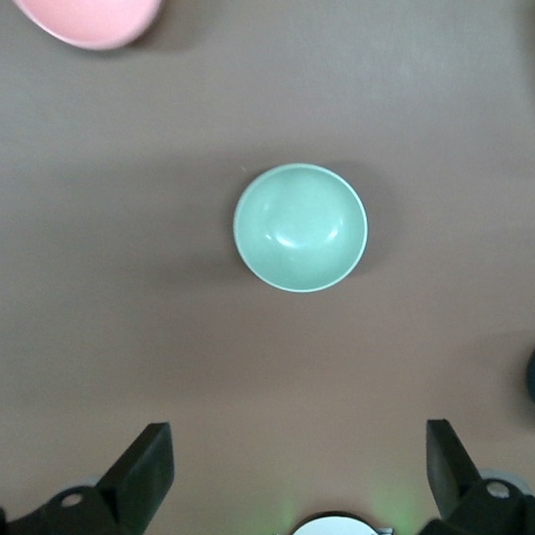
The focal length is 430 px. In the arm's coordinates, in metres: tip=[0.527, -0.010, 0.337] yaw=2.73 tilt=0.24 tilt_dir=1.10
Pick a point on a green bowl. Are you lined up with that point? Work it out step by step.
Green bowl: at (300, 229)
Where the gripper would land: (319, 216)
Offset right in the image ≈ -0.022 m
Offset up in the image ≈ -0.015 m
Image right, in the arm's axes = (cos(yaw), sin(yaw)) = (cos(2.73), sin(2.73)) = (-0.916, 0.400)
Image up, in the arm's axes = (-sin(yaw), cos(yaw)) = (-0.400, -0.916)
Move = offset right · image right + offset up · image up = -0.022 · (-0.916, 0.400) + (-0.015) · (-0.400, -0.916) = (0.026, 0.005) m
Target = tip + move = (0.527, -0.010) + (0.026, 0.005) = (0.553, -0.005) m
Distance to move = √(0.026² + 0.005²) = 0.026 m
Lined up (within 0.02 m)? 0.026 ≥ 0.02, so no
